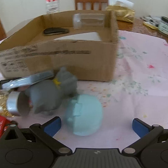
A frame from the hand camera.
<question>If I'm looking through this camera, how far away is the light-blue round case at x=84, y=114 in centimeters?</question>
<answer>13.4</answer>
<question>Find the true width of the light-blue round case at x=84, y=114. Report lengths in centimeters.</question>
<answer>4.9</answer>
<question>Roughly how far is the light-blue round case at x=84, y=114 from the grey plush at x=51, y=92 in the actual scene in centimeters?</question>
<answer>5.1</answer>
